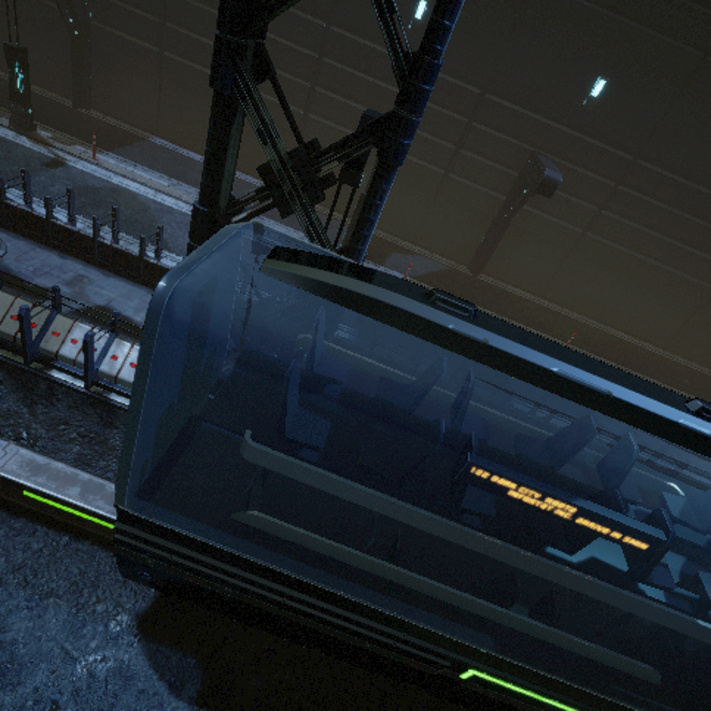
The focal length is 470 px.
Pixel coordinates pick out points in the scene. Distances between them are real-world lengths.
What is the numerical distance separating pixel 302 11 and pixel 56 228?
12385mm

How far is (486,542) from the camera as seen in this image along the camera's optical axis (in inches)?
183

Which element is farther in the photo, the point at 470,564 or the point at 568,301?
the point at 568,301

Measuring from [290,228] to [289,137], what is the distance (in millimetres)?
4600

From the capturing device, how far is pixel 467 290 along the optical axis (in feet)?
63.1

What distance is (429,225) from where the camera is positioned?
20.9 meters

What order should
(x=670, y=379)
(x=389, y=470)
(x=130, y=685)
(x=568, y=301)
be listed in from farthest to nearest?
(x=568, y=301) > (x=670, y=379) > (x=130, y=685) > (x=389, y=470)

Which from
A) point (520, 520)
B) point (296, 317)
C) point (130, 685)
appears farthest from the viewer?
point (296, 317)

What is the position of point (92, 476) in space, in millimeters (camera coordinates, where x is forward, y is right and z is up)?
(7733, -4546, -2095)

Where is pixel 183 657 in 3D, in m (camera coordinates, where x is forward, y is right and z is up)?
(6.69, -2.64, -4.63)

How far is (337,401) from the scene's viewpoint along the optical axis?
19.7 ft

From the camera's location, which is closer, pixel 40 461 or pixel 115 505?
pixel 115 505

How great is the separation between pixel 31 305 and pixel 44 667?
6380mm

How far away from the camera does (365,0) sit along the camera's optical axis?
17379 mm

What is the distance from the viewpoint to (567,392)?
14.9 ft

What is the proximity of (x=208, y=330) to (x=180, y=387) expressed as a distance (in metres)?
0.77

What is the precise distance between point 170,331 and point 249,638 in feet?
18.5

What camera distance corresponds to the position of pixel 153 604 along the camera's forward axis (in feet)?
23.4

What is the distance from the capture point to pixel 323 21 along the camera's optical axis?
1794 cm

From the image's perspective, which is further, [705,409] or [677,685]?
[677,685]

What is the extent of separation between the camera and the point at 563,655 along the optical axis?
6.30m

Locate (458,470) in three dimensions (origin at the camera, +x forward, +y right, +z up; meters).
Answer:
(4.20, 0.92, -1.05)

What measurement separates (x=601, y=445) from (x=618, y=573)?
763 cm
